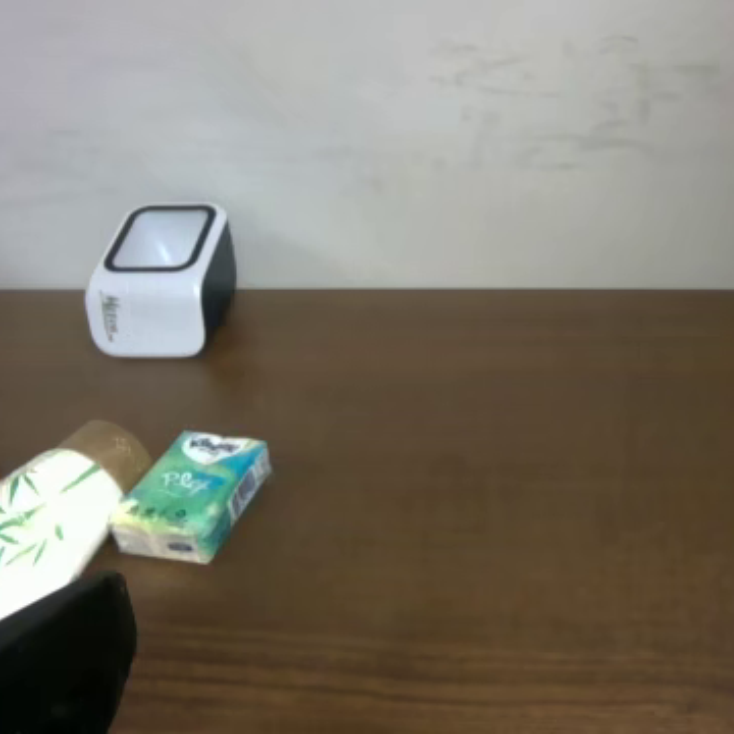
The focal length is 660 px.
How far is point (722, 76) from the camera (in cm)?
53.0
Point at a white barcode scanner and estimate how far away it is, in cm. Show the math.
Pixel: (162, 286)
Edge pixels: (90, 280), (235, 280)
Size in pixels = 235 - 90 = 145 px
True size ≈ 11.3 cm
Depth = focal length × true size / size in pixels = 660 × 11.3 / 145 = 51.4 cm
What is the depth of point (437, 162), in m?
0.574
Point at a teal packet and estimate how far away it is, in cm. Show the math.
Pixel: (180, 510)
Edge pixels: (149, 556), (228, 439)
Size in pixels = √((228 - 149)² + (556 - 439)²) = 141 px
True size ≈ 7.1 cm
Depth = focal length × true size / size in pixels = 660 × 7.1 / 141 = 33.2 cm
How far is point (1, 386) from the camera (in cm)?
48.3
